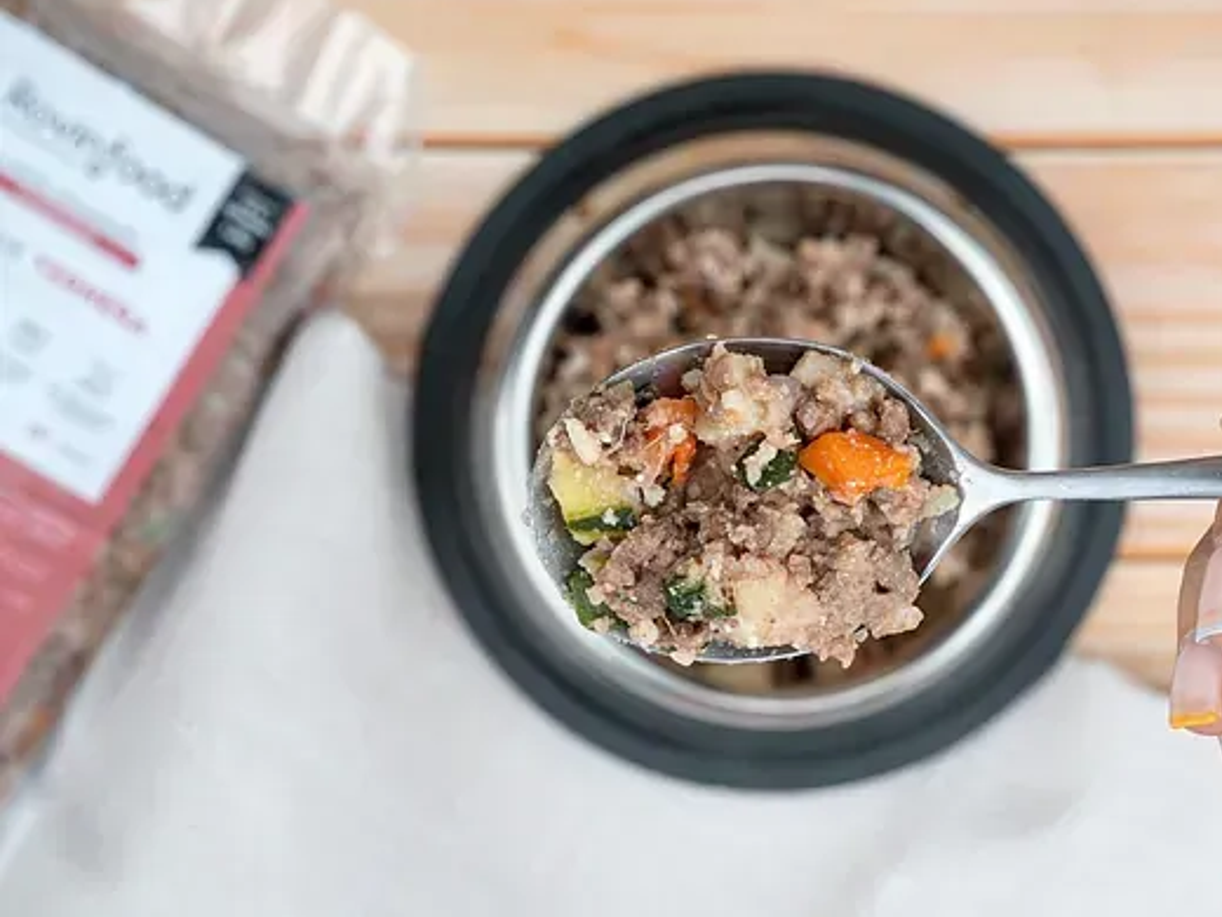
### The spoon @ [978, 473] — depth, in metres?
0.38

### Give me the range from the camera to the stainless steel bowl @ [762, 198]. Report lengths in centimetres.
46

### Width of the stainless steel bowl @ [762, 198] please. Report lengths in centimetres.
13

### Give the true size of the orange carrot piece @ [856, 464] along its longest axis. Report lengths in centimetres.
2

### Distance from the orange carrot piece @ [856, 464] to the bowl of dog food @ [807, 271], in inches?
4

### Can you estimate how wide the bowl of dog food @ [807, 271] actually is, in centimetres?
14

